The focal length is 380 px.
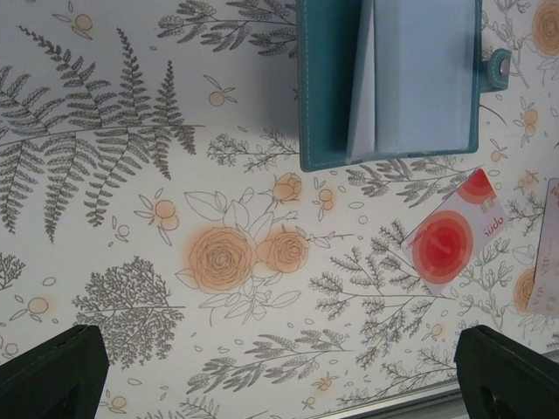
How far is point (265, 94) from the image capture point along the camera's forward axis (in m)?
0.216

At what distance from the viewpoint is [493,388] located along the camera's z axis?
80 mm

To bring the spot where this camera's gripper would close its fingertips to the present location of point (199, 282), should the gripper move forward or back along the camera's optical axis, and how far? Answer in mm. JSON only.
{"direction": "forward", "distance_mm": 125}

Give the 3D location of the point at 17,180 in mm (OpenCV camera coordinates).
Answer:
(-129, -14, 183)

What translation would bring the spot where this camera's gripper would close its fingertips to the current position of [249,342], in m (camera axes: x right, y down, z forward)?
(-0.020, 0.049, 0.141)

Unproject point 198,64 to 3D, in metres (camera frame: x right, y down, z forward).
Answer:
(-0.044, -0.078, 0.202)

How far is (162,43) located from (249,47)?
0.047 m

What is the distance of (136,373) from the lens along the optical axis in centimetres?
21.6

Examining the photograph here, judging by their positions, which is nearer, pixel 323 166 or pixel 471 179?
pixel 323 166

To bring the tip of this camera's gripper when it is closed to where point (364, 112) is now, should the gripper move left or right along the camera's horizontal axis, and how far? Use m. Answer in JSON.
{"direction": "right", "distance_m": 0.050}

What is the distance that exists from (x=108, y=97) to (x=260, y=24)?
9.1cm

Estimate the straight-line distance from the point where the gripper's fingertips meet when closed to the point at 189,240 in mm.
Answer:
131

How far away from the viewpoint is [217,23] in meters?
0.202

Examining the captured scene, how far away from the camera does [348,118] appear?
19.8cm

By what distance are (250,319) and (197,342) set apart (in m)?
0.034

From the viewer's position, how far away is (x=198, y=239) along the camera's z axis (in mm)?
216

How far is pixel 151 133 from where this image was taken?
0.199 metres

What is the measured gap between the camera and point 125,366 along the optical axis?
0.213 metres

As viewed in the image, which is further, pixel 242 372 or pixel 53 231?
pixel 242 372

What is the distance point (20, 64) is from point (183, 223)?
0.359ft

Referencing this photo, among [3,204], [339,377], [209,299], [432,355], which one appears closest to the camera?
[3,204]

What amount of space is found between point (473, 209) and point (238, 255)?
177 millimetres

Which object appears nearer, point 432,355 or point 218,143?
point 218,143

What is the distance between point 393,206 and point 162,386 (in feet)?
0.603

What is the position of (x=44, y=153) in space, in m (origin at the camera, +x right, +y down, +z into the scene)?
(-0.116, -0.028, 0.185)

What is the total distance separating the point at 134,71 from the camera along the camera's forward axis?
0.192 meters

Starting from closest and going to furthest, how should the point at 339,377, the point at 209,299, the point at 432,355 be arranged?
the point at 209,299, the point at 339,377, the point at 432,355
